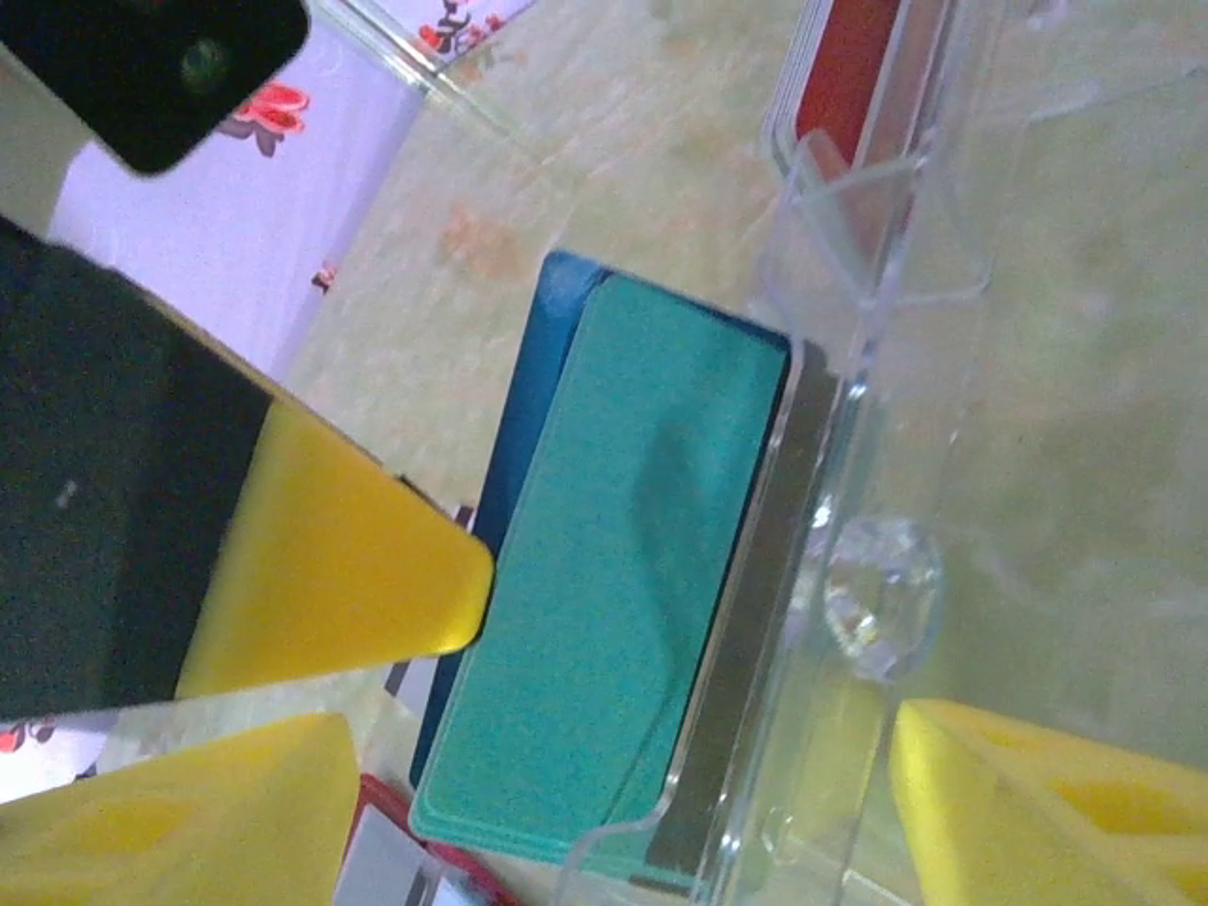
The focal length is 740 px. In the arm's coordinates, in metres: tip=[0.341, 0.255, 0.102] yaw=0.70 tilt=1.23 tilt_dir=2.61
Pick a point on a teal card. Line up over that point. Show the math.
Teal card: pixel (623, 604)
Where the gripper would land: (939, 834)
Offset right in the picture ≈ -0.005 m
Offset up in the picture ≈ 0.024 m
Picture right, in the arm's axes = (cos(yaw), sin(yaw)) = (cos(0.70), sin(0.70)) = (0.765, 0.644)
Picture up, in the arm's axes = (-sin(yaw), cos(yaw)) = (-0.644, 0.765)
Move = offset right · picture right + offset up · picture up = -0.005 · (0.765, 0.644) + 0.024 · (-0.644, 0.765) = (-0.019, 0.015) m
Target = tip + move = (0.341, 0.255) + (-0.019, 0.015) = (0.322, 0.270) m
Length of the move = √((-0.019)² + 0.015²) = 0.024 m
Lined up before moving (within 0.02 m)? 0.024 ≥ 0.02, so no
